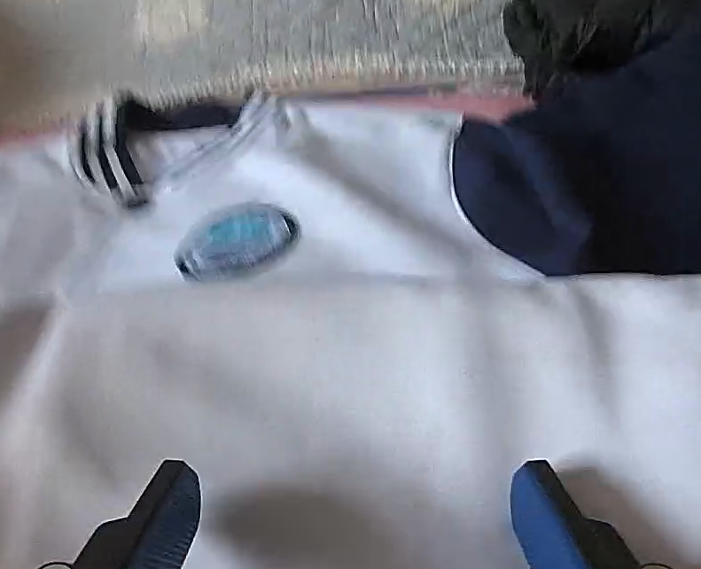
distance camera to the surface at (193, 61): 53.8 cm.
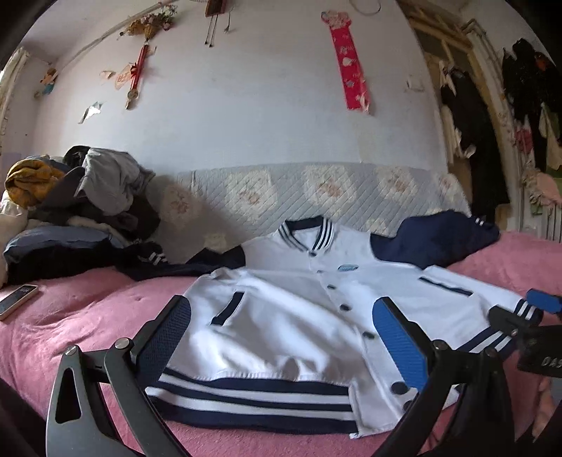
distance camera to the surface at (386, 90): 80.6 cm.
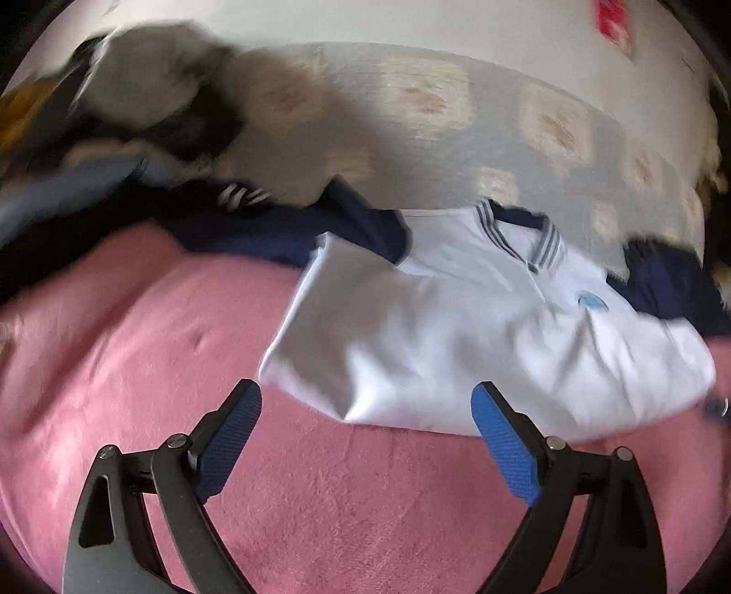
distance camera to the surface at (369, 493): 12.8 cm.
